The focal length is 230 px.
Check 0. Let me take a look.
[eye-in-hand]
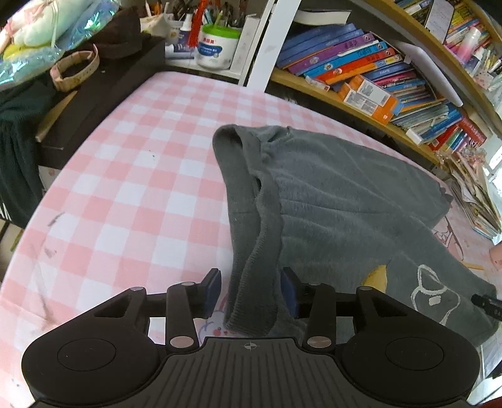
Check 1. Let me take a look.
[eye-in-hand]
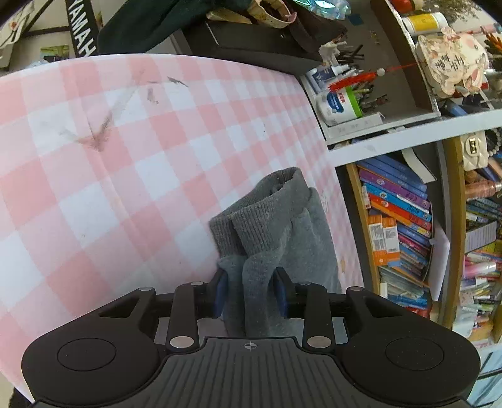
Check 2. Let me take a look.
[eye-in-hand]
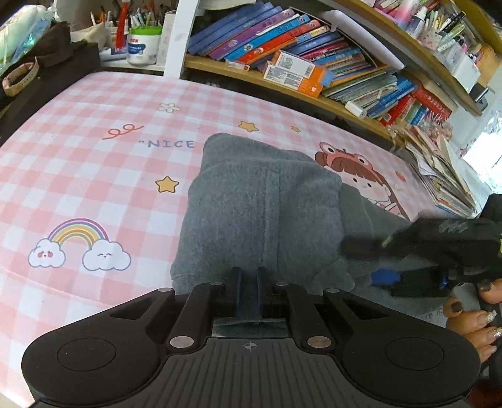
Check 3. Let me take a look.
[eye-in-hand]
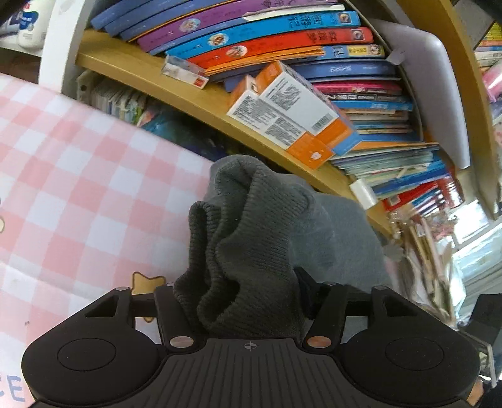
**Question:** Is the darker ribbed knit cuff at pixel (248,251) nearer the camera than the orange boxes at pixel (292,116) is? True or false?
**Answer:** true

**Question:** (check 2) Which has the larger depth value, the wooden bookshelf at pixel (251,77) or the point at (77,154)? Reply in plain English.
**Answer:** Of the wooden bookshelf at pixel (251,77) and the point at (77,154), the more distant from the viewpoint is the wooden bookshelf at pixel (251,77).

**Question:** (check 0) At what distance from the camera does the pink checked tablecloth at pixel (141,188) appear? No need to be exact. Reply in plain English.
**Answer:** The camera is separated from the pink checked tablecloth at pixel (141,188) by 8 inches.

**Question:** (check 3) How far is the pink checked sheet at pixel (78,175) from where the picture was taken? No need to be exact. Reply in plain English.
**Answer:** The camera sees the pink checked sheet at pixel (78,175) at a depth of 6 inches.

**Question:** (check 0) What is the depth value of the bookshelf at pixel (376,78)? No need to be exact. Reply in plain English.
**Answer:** The depth of the bookshelf at pixel (376,78) is 18 inches.

